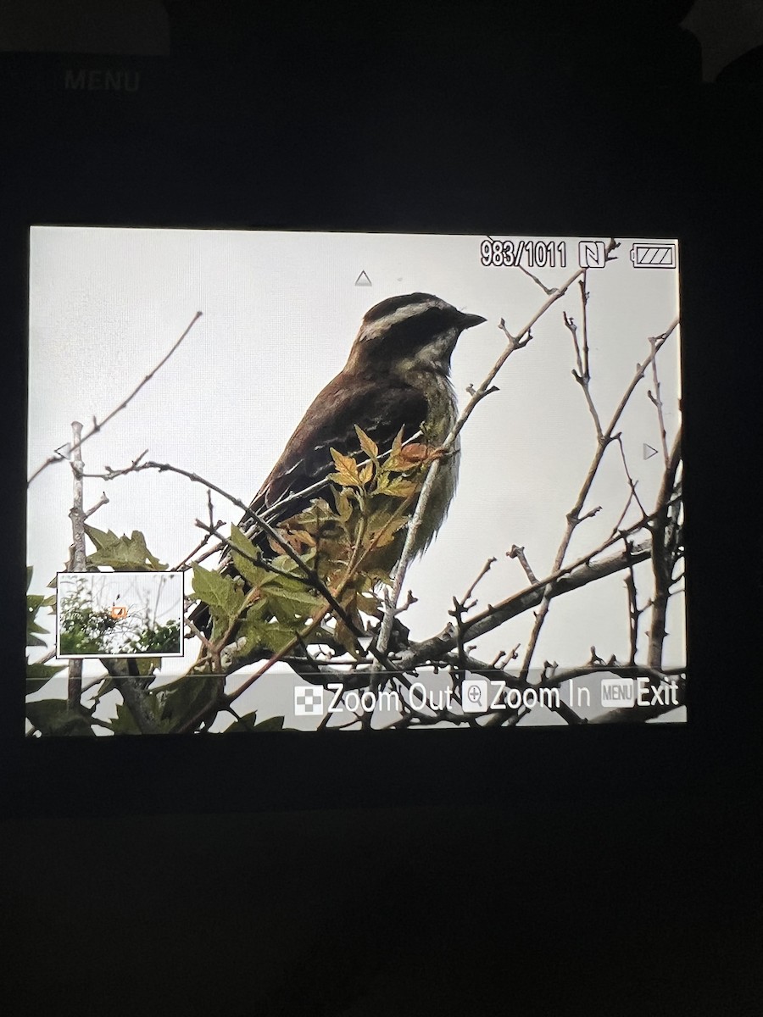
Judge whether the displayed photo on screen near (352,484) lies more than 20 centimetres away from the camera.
no
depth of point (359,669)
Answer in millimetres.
112 millimetres
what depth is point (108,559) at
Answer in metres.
0.110 metres
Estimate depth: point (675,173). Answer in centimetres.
11.7 centimetres
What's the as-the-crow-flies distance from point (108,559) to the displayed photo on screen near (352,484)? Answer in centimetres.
2.5 centimetres
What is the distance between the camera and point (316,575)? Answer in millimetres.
112 millimetres
